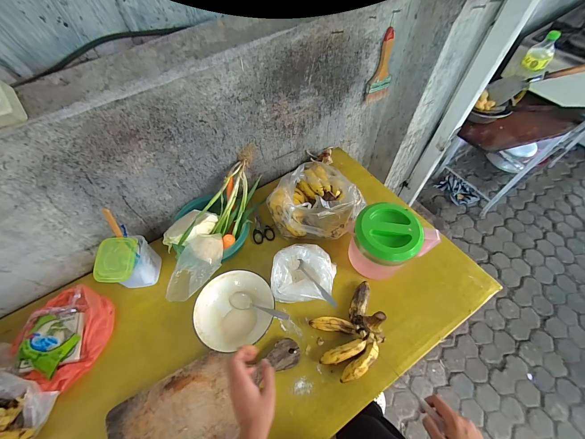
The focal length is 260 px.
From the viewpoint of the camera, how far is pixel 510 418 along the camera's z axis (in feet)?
3.56

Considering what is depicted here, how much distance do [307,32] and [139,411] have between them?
0.83m

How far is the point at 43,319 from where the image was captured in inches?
22.46

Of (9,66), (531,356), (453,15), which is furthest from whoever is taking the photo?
(531,356)

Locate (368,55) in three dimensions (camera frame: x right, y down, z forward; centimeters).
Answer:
(20.2, -43.9, 70.7)

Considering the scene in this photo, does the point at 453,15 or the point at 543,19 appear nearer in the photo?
the point at 453,15

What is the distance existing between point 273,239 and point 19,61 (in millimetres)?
584

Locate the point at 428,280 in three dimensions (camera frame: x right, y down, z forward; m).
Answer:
(0.324, 0.146, 0.628)

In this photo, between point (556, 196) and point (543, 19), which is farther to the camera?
point (556, 196)

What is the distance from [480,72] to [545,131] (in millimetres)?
365

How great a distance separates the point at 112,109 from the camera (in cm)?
46.3

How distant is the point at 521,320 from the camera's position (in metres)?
1.27

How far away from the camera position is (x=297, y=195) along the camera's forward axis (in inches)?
28.61

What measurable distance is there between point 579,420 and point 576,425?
0.078 ft

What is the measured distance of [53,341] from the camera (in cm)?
53.4

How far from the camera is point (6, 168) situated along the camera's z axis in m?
0.43

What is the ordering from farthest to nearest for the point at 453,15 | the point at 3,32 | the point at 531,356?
the point at 531,356
the point at 453,15
the point at 3,32

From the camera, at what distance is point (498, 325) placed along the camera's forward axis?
4.148 ft

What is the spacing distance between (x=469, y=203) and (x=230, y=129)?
1571 millimetres

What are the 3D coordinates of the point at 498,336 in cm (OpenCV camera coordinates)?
(96.8, 54.8, 124.1)

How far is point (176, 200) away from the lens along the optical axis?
26.94 inches

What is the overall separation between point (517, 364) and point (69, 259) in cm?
172.5

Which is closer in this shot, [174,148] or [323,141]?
[174,148]
